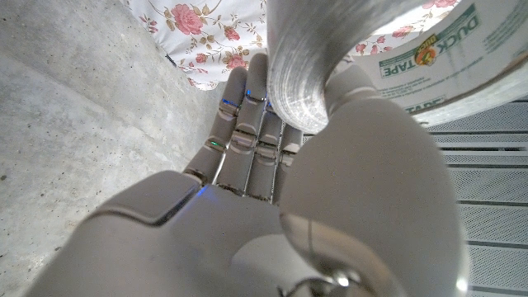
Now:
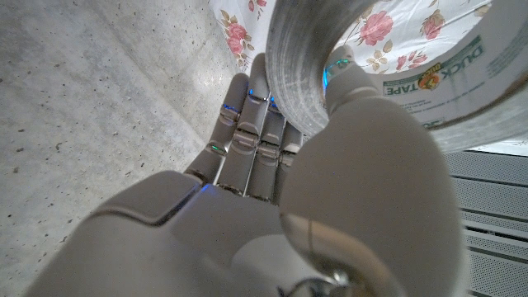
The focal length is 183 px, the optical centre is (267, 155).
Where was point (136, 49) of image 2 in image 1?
out of view
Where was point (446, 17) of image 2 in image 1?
out of view
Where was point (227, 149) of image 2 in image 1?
moved
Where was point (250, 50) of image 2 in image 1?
out of view
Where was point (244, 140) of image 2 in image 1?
moved
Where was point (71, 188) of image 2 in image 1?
out of view
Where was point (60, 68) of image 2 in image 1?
out of view
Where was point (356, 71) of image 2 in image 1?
moved
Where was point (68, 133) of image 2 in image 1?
out of view
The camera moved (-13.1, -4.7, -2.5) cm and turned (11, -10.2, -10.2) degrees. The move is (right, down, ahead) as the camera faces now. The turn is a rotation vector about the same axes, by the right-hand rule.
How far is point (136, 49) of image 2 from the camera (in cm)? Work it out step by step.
Match in image 1: out of view, so can't triangulate
Depth ≈ 42.8 cm
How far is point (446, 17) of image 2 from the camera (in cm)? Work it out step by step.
Match in image 1: out of view, so can't triangulate
Depth ≈ 34.3 cm
